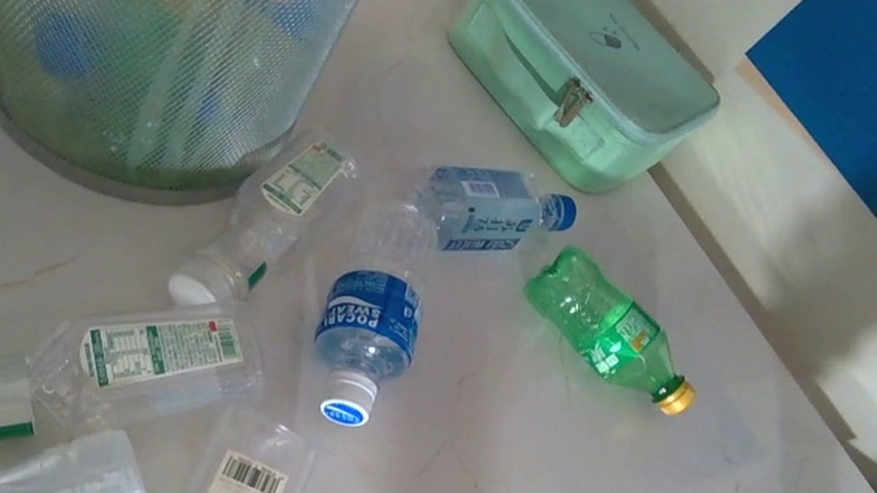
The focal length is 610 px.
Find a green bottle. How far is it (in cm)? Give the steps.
Pixel: (601, 329)
Endpoints: (545, 266), (685, 407)
Span in pixels = sqrt((685 - 545)^2 + (407 - 266)^2) = 199 px
True span ≈ 16.0 cm
Depth = focal length * true span / span in pixels = 610 * 16.0 / 199 = 49.0 cm
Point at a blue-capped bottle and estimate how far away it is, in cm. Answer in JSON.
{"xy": [369, 329], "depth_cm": 36.2}
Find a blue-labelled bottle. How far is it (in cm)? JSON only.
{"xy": [482, 210], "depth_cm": 47.0}
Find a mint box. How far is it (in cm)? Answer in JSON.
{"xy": [583, 61], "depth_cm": 58.6}
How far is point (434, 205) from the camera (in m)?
0.457
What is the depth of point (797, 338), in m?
0.705
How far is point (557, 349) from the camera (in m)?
0.510
